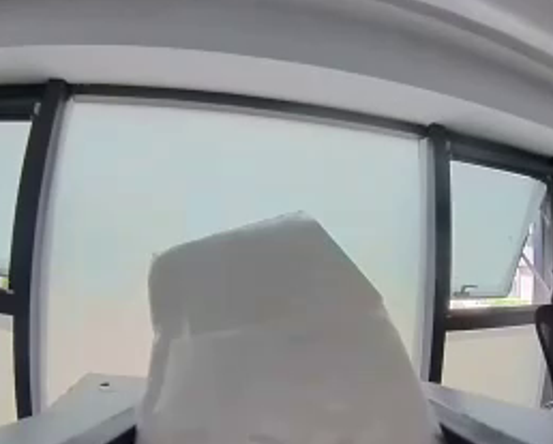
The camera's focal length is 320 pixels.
Measured from the camera, the surface at (24, 222) is 3 feet away.
The Euclidean distance from the surface at (213, 206) to the surface at (461, 374) measures 5 feet.
As the crow flies, the surface at (24, 222) to the surface at (299, 151) is 4 feet.
The estimated depth of the surface at (299, 151) from the camera is 4 feet.
The surface at (213, 206) appears at a camera distance of 4 feet.
Of the surface at (142, 359) and the surface at (461, 374), the one with the larger depth is the surface at (461, 374).
